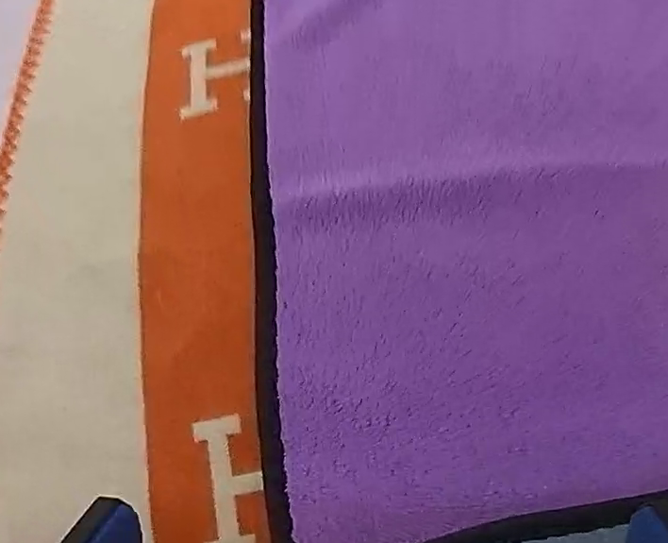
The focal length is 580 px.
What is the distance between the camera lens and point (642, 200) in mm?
197

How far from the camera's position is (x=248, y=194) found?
218mm

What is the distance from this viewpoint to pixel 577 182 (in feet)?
0.66

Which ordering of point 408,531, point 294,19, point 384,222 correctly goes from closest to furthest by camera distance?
1. point 408,531
2. point 384,222
3. point 294,19

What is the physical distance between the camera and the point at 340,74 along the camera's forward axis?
23.3 centimetres

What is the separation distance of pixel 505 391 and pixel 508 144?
9.5cm

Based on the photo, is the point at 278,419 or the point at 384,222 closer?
the point at 278,419

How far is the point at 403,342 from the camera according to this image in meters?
0.18

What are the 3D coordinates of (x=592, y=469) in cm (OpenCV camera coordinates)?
(7.9, 6.0, 15.9)

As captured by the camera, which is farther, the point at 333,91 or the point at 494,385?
the point at 333,91

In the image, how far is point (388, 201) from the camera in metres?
0.20

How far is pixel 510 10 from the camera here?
9.55 inches

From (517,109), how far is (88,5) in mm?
241

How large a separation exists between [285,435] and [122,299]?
0.268 ft

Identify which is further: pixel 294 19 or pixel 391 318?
pixel 294 19

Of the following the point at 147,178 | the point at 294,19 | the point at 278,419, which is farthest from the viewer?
the point at 294,19

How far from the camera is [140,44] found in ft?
0.86

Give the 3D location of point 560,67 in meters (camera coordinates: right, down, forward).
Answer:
(0.095, -0.090, 0.226)

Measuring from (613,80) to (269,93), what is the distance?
14.7 centimetres

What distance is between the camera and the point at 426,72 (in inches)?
9.04

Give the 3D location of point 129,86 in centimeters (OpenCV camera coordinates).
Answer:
(-9.6, -8.8, 25.2)

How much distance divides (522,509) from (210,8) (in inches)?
10.33

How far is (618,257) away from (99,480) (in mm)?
197
